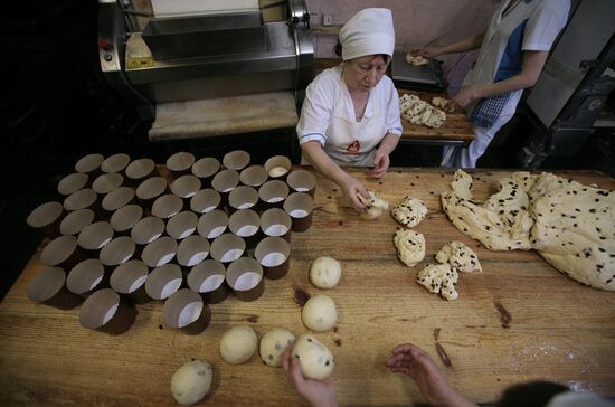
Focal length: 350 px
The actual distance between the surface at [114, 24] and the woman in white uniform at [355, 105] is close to one hundred nineteen centimetres.
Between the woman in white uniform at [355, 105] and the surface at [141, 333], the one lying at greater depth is the woman in white uniform at [355, 105].
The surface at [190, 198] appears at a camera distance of one hundred seventeen centimetres.
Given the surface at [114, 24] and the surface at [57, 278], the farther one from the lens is the surface at [114, 24].
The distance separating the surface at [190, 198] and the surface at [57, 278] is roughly forty-three centimetres.
